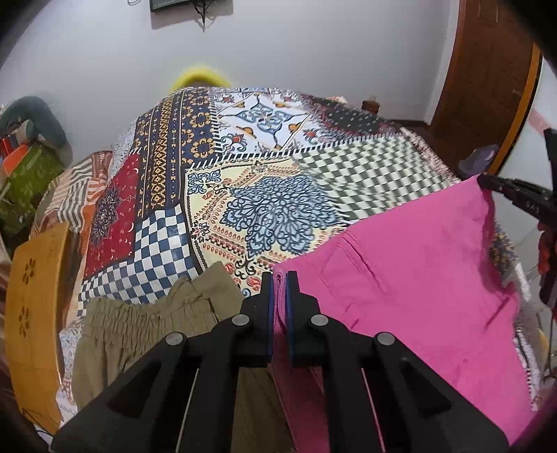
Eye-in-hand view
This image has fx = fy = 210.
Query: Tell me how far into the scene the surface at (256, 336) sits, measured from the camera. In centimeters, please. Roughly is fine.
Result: 7 centimeters.
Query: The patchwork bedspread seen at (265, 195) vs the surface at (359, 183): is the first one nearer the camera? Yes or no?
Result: Yes.
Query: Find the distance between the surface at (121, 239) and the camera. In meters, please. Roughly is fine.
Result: 0.24 meters.
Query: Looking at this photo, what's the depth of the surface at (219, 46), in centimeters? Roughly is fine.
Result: 79 centimeters.
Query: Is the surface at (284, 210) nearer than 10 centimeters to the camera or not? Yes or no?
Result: No.
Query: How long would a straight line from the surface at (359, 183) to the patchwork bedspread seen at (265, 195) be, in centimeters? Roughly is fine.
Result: 16 centimeters.
